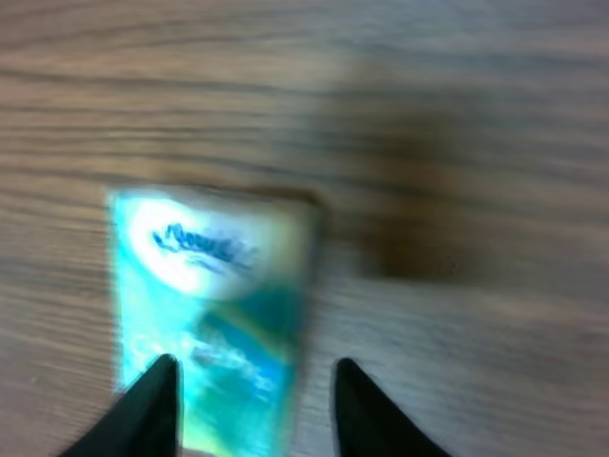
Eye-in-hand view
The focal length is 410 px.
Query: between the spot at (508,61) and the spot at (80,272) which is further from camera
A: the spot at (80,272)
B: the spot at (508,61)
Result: A
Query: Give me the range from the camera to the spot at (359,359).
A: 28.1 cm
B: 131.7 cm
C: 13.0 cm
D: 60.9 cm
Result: C
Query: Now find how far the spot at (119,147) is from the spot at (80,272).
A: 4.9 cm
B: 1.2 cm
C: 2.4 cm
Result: A
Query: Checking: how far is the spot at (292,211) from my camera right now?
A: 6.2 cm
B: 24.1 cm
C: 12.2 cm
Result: C
